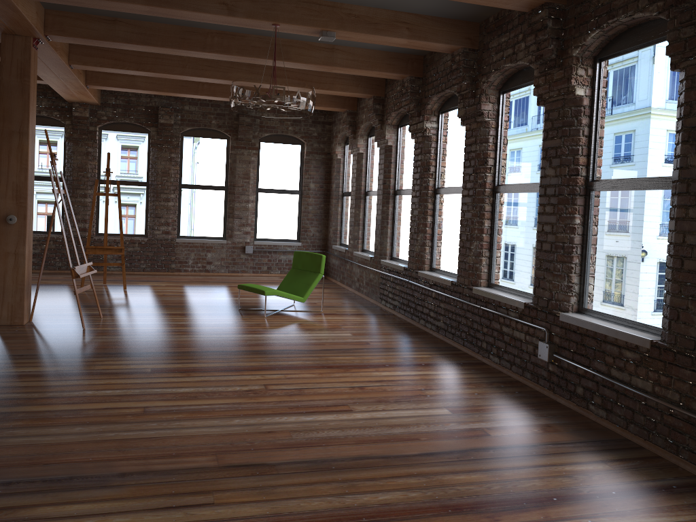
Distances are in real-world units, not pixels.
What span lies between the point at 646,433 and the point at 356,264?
6.56m

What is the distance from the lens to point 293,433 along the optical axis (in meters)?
3.78

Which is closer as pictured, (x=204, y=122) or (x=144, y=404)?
(x=144, y=404)

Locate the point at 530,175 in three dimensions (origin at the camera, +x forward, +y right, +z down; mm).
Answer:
(5591, 1695, -534)

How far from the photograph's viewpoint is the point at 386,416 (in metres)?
4.18

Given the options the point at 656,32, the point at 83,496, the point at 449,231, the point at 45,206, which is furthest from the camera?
the point at 45,206

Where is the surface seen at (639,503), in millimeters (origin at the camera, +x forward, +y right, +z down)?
(3067, 1484, 1380)

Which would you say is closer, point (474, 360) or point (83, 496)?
point (83, 496)

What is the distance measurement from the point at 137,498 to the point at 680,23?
3985 millimetres

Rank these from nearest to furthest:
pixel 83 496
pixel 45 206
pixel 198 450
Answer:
pixel 83 496 < pixel 198 450 < pixel 45 206

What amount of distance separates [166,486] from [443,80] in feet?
17.6

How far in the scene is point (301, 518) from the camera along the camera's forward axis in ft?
9.05

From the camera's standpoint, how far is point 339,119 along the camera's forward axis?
1155 centimetres

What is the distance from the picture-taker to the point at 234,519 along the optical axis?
273cm

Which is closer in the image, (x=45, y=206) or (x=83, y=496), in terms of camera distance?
(x=83, y=496)

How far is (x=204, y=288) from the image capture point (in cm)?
989

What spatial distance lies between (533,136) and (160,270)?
810 cm

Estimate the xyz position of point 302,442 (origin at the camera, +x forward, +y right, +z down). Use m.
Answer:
(3.65, -0.27, 1.27)

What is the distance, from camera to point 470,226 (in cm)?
630

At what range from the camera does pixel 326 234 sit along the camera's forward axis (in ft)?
40.5

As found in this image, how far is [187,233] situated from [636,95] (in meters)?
9.13

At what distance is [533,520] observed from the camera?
285 centimetres

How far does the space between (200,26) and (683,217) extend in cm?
533
